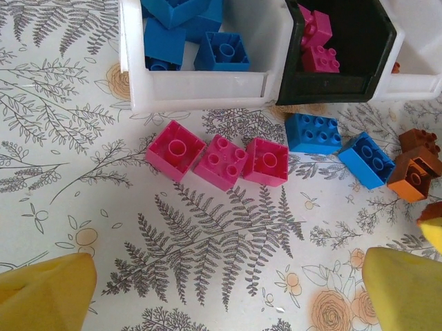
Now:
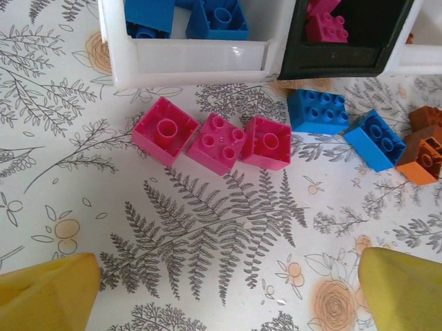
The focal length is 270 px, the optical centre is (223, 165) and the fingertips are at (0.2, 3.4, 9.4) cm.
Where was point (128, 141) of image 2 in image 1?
[141, 159]
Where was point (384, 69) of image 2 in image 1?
[373, 96]
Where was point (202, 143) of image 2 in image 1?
[208, 161]
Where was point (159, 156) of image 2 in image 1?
[170, 172]
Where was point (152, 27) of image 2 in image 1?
[166, 60]
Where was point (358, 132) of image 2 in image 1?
[350, 152]
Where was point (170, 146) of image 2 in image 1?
[180, 164]
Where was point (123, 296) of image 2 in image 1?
[135, 300]
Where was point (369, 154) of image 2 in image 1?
[361, 173]
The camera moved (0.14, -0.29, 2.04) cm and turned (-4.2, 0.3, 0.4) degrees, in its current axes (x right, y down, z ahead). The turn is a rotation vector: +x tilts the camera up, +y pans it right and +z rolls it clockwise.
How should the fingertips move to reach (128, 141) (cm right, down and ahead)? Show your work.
Same point in image 1: (141, 159)
Lens distortion: small
Without the rotation = (141, 159) rotated by (4.2, -0.3, -0.4) degrees = (139, 140)
Disparity in x = 139 − 128 = 11 px
Pixels from centre = 139 − 223 = -84 px
Depth = (focal length × move right − pixels from centre × move ahead) ÷ disparity = (270 × 0.14 − (-84) × 2.04) ÷ 11 = (37.8 − (-171.36)) ÷ 11 = 209.16 ÷ 11 = 19.0 cm
Right of the camera = (x − centre x) × depth ÷ focal length = (128 − 223) × 19.0 ÷ 270 = -6.7 cm
Down from the camera = (y − centre y) × depth ÷ focal length = (141 − 165) × 19.0 ÷ 270 = -1.7 cm
From the fingertips = (right, down, depth) − fingertips = (-6.7, -1.7, 19.0) − (0.2, 3.4, 9.4) = (-6.9, -5.1, 9.6) cm
If I closed now, would that point be between the fingertips? no
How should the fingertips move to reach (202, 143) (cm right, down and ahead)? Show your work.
Same point in image 1: (208, 161)
Lens distortion: small
Without the rotation = (208, 161) rotated by (4.2, -0.3, -0.4) degrees = (206, 141)
Disparity in x = 206 − 202 = 4 px, too small to triangulate
Estimated depth ≈ 17.6 cm
Right of the camera = (x − centre x) × depth ÷ focal length = (202 − 223) × 17.6 ÷ 270 = -1.4 cm
Down from the camera = (y − centre y) × depth ÷ focal length = (143 − 165) × 17.6 ÷ 270 = -1.4 cm
From the fingertips = (right, down, depth) − fingertips = (-1.4, -1.4, 17.6) − (0.2, 3.4, 9.4) = (-1.6, -4.8, 8.2) cm
If I closed now, would that point be between the fingertips? no
